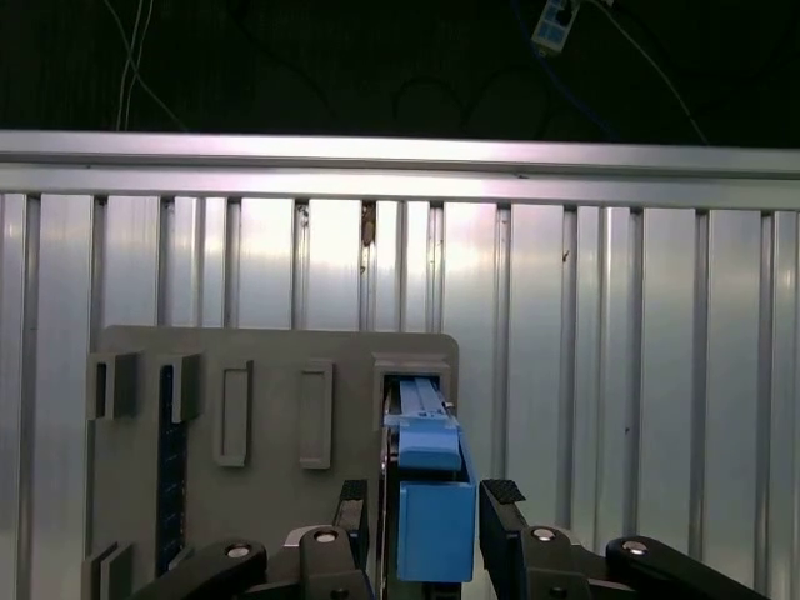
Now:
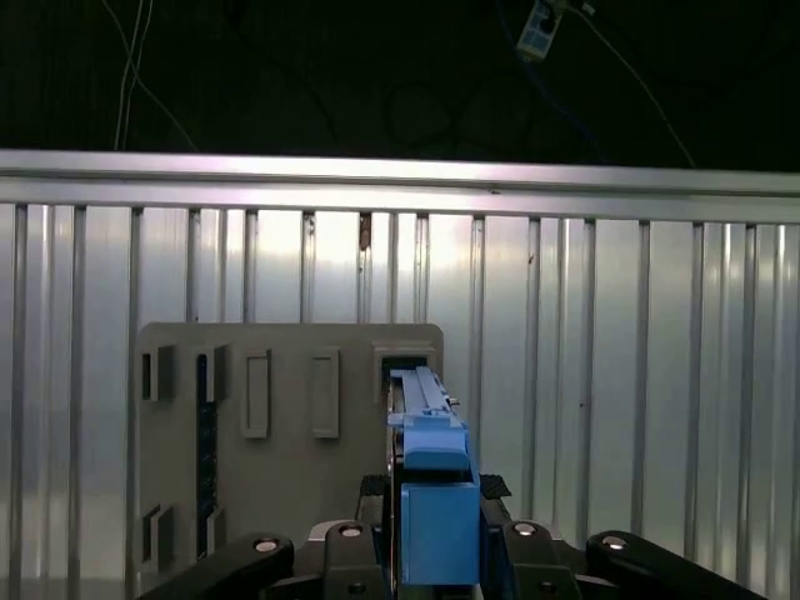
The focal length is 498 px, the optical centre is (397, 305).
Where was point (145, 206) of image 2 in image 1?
[110, 195]
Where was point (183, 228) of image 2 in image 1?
[154, 220]
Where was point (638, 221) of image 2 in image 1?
[694, 210]
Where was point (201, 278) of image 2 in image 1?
[175, 278]
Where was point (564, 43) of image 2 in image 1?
[581, 35]
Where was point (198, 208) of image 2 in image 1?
[171, 196]
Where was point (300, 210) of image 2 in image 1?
[292, 198]
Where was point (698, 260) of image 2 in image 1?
[766, 257]
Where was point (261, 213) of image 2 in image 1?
[246, 201]
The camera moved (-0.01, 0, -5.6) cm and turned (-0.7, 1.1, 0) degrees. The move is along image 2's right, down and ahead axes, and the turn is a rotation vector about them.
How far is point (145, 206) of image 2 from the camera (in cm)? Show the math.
In image 1: (110, 195)
Lens distortion: small
Corrected for the turn = (110, 195) rotated by (0.7, -1.1, 0) degrees = (96, 187)
Shift in x = 96 − 145 = -49 px
Pixels from centre = 96 − 397 = -301 px
Depth = (focal length × move right − pixels from centre × move ahead) / shift = (498 × (-0.01) − (-301) × (-5.6)) / (-49) = (-4.98 − 1685.6) / (-49) = -1690.58 / (-49) = 34.5 cm
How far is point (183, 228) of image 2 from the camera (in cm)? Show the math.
In image 1: (154, 220)
Lens distortion: small
Corrected for the turn = (154, 220) rotated by (0.7, -1.1, 0) degrees = (142, 213)
Shift in x = 142 − 183 = -41 px
Pixels from centre = 142 − 397 = -255 px
Depth = (focal length × move right − pixels from centre × move ahead) / shift = (498 × (-0.01) − (-255) × (-5.6)) / (-41) = (-4.98 − 1428) / (-41) = -1432.98 / (-41) = 35.0 cm
